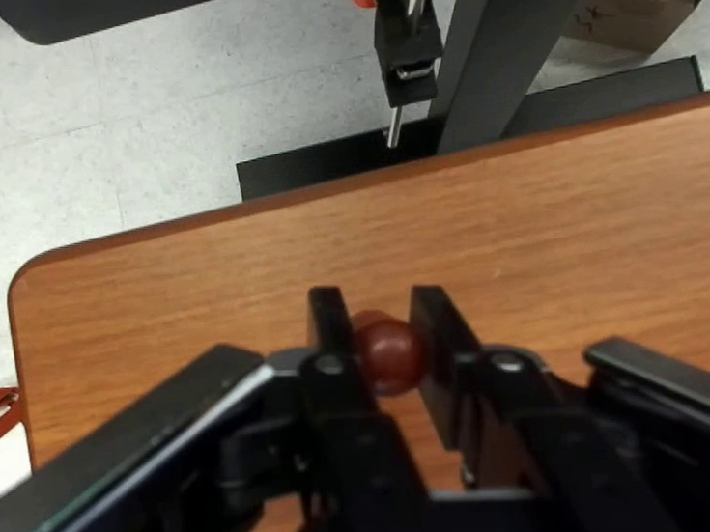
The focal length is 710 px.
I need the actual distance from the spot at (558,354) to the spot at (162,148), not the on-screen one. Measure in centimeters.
around 89.3cm
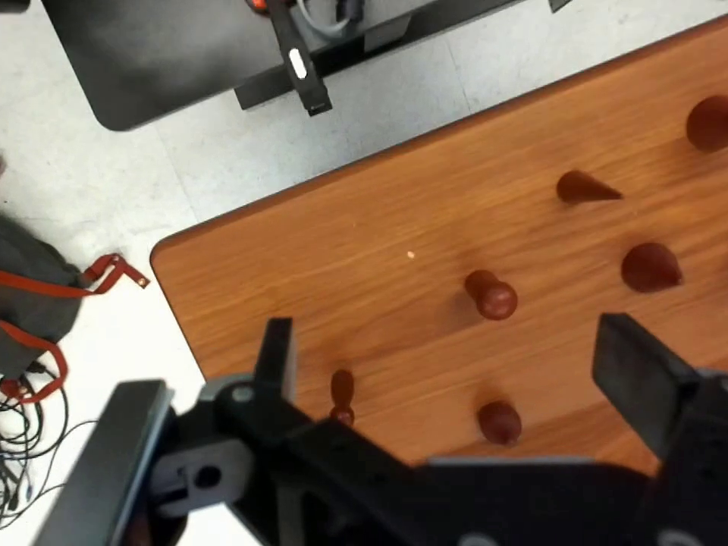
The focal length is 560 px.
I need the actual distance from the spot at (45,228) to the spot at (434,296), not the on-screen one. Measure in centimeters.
around 107.0cm
